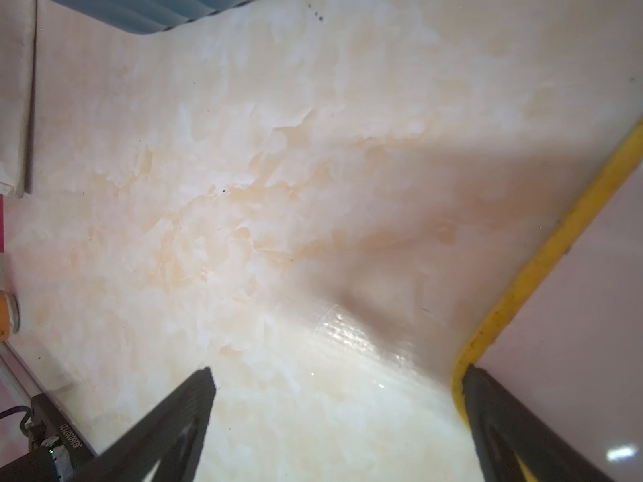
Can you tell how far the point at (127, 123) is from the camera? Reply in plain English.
The point at (127, 123) sits about 222 mm away.
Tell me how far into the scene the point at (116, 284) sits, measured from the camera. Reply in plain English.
Its depth is about 242 mm.
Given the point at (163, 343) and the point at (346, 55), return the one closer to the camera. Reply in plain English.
Closer: the point at (346, 55)
